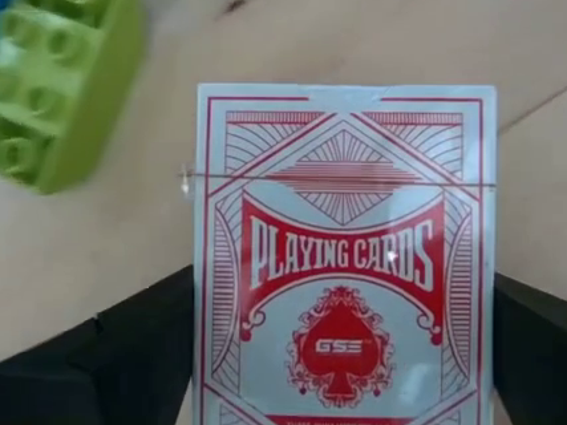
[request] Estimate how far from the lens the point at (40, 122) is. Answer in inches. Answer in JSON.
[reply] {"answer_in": 4.7}
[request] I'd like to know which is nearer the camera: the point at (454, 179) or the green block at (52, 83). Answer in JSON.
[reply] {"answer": "point at (454, 179)"}
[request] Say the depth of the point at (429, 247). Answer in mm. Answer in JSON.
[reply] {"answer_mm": 88}
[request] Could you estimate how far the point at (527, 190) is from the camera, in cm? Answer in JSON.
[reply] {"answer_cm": 11.1}
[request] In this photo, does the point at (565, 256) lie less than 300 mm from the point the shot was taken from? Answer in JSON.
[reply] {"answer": true}
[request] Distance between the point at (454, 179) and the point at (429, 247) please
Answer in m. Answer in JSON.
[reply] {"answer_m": 0.015}
